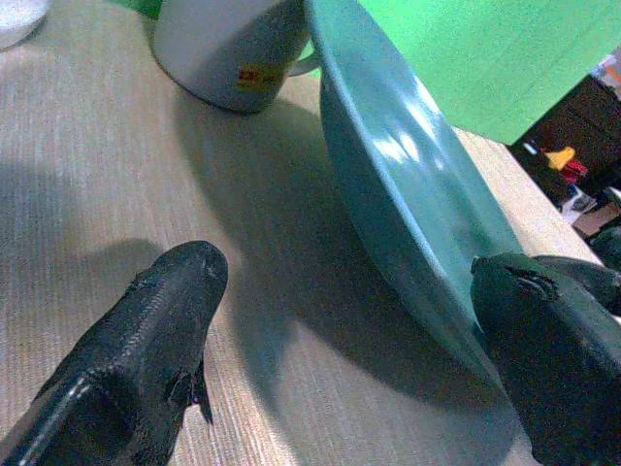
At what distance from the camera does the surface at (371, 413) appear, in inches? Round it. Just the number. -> 6
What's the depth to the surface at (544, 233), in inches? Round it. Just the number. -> 16
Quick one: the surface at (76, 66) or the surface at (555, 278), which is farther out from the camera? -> surface at (76, 66)
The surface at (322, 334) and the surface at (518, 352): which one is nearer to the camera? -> surface at (518, 352)
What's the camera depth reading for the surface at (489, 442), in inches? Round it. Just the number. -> 7
